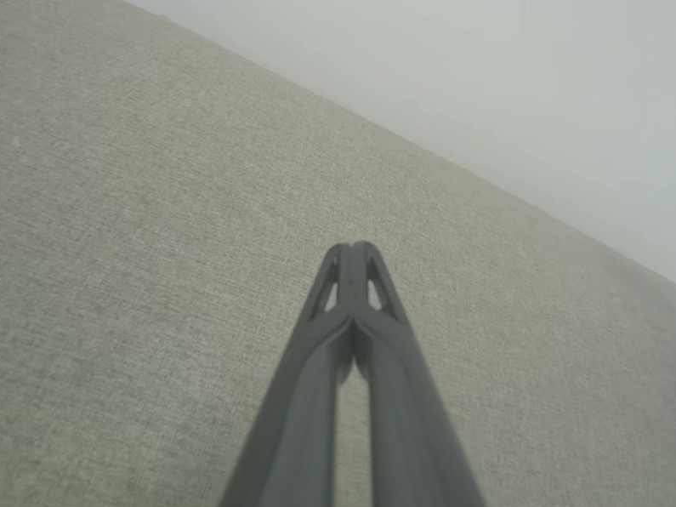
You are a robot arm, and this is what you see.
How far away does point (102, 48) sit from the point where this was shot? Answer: 32.1 cm
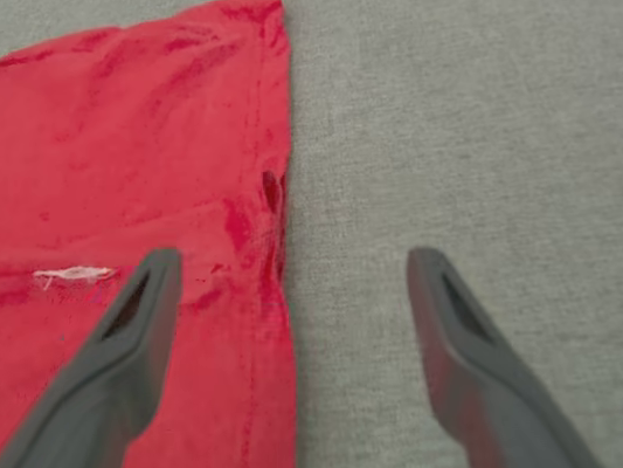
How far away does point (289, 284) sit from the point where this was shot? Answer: 18.6 cm
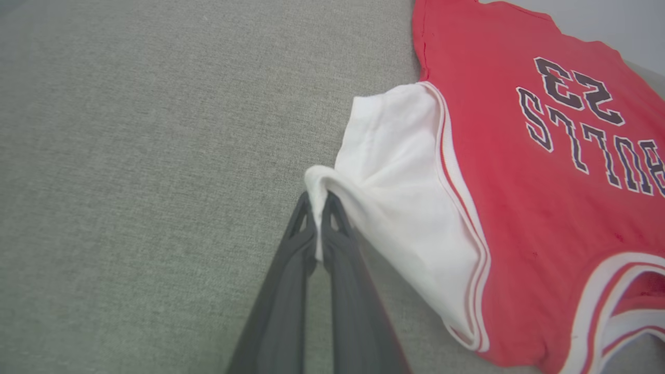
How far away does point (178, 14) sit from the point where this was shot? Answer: 21.8 cm
